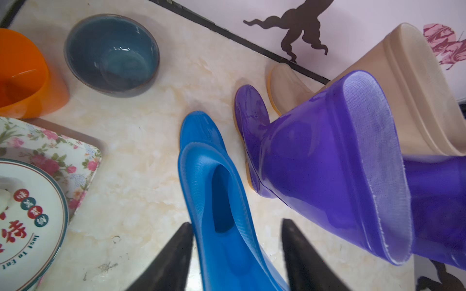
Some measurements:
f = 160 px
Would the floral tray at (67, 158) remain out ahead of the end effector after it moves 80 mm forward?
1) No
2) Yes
2
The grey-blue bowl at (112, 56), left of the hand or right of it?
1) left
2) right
1
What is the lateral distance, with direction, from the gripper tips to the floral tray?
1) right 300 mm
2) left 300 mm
2
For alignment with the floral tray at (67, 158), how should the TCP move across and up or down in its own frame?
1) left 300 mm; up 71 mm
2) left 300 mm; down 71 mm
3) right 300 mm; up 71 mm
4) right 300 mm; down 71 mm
2
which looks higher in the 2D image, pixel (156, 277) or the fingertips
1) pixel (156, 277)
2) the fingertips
2
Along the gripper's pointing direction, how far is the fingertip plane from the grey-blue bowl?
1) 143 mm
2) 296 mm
2
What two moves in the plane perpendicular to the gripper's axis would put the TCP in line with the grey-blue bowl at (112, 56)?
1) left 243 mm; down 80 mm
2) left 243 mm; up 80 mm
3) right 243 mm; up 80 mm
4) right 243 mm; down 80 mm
2
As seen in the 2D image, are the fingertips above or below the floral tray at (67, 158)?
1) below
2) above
1
